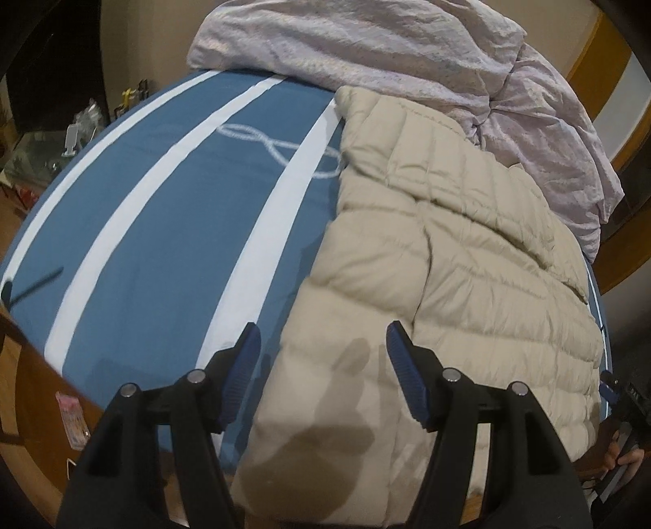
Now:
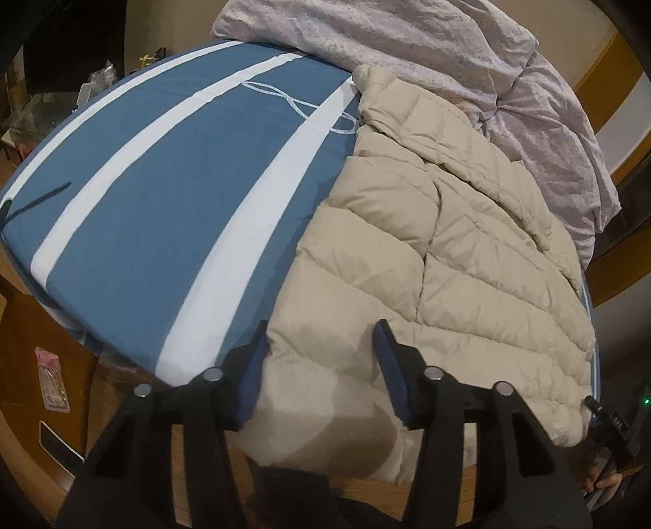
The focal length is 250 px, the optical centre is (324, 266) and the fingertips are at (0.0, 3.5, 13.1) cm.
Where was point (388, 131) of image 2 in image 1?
[373, 171]
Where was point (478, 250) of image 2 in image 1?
[472, 302]
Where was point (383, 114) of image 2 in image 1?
[367, 151]
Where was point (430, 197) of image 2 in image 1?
[419, 254]
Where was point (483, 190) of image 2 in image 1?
[479, 220]
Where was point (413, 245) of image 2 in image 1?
[400, 315]
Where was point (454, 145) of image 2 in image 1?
[446, 171]
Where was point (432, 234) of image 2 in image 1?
[420, 300]
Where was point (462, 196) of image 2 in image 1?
[456, 236]
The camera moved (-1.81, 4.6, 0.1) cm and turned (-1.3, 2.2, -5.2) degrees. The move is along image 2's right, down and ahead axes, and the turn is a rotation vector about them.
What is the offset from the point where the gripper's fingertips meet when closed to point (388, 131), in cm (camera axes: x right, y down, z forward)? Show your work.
Match in image 1: (373, 171)
Lens distortion: too large to triangulate
Estimated depth ≈ 22.1 cm
Right of the camera ≈ 6.5 cm
Down from the camera ≈ -13.6 cm
From the fingertips = (right, down, depth) − fingertips = (6.5, -13.6, 22.1) − (0.0, 3.5, 13.1) = (6.5, -17.1, 9.0) cm
Would closing now pinch that exact spot? no
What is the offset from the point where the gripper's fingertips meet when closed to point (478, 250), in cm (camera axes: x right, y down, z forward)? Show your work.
Match in image 1: (472, 302)
Lens distortion: too large to triangulate
Estimated depth ≈ 17.2 cm
Right of the camera ≈ 12.3 cm
Down from the camera ≈ -1.2 cm
From the fingertips = (right, down, depth) − fingertips = (12.3, -1.2, 17.2) − (0.0, 3.5, 13.1) = (12.3, -4.7, 4.1) cm
Would closing now pinch that exact spot? no
